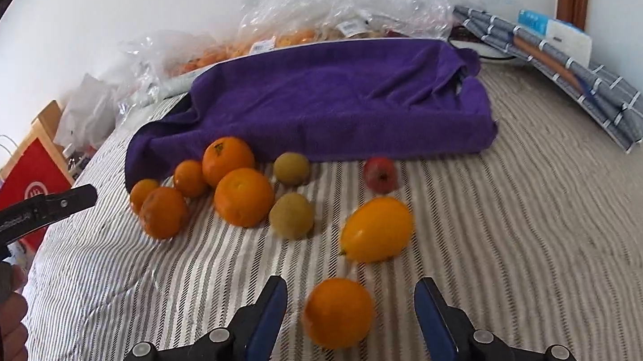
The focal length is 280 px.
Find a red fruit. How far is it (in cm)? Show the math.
Position in the image: (380, 171)
Edge pixels: (363, 175), (397, 175)
Span in pixels = 397 - 363 = 34 px
Physical span ≈ 2.2 cm
Distance from the camera = focal length * physical span / span in pixels = 280 * 2.2 / 34 = 18.1 cm
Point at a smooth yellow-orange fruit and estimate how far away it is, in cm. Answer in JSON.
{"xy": [338, 316], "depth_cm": 10.8}
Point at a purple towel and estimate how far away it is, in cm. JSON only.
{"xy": [343, 100], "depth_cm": 26.3}
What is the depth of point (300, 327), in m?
0.131
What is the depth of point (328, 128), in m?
0.190
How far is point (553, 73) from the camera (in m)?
0.238
